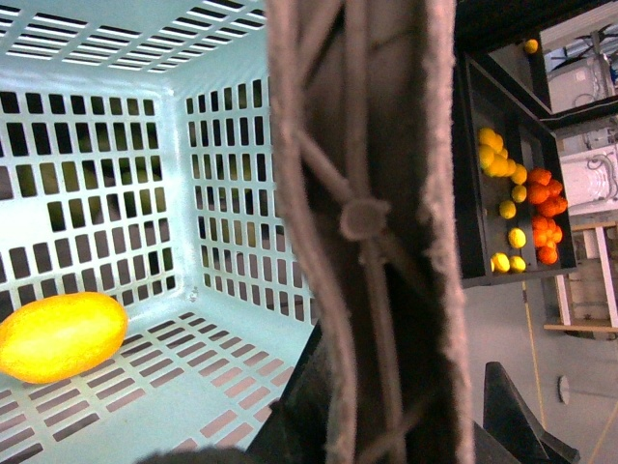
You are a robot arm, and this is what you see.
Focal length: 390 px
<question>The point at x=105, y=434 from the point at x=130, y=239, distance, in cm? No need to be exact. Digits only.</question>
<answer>15</answer>
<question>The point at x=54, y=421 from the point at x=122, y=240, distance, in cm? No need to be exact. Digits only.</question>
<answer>14</answer>
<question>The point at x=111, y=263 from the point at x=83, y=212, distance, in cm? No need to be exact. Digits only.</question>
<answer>5</answer>
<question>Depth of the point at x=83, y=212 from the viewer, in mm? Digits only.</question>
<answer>285</answer>
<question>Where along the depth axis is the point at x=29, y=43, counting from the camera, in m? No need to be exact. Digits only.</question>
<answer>0.22</answer>
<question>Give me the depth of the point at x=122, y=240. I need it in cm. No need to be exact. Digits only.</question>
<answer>31</answer>
